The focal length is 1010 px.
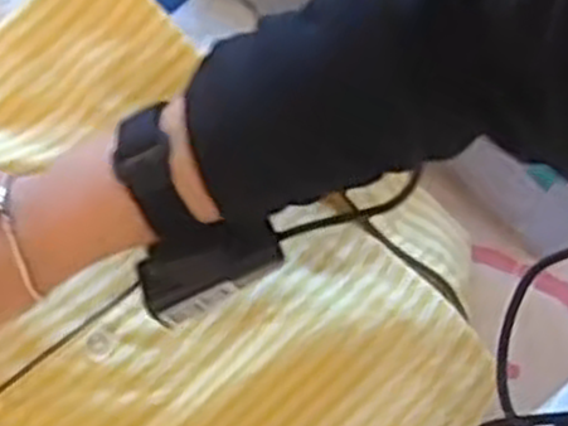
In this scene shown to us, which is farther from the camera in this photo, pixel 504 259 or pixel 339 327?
pixel 504 259

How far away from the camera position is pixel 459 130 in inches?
15.88

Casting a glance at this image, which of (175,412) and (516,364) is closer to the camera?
(175,412)

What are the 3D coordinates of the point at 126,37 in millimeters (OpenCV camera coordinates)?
(-84, -93, 538)

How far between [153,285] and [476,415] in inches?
6.86

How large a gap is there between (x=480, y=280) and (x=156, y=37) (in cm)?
21.9

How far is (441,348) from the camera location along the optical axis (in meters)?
0.507

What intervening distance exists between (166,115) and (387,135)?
9.6 cm

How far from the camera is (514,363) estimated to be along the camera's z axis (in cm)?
55.2

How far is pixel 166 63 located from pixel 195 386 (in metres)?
0.171

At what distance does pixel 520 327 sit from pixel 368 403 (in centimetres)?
10.8

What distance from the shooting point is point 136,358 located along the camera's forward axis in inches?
19.67

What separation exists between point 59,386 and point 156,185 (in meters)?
0.126

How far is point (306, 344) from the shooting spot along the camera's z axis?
0.507 meters

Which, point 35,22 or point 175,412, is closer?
point 175,412

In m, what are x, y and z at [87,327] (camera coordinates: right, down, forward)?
(-0.099, 0.058, 0.504)

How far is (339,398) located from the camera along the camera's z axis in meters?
0.502

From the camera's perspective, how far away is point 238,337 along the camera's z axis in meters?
0.508

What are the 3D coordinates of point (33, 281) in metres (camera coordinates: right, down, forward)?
(-0.112, 0.031, 0.446)

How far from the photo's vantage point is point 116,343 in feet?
1.645

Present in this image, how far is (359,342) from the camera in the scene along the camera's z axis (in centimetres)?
50.9
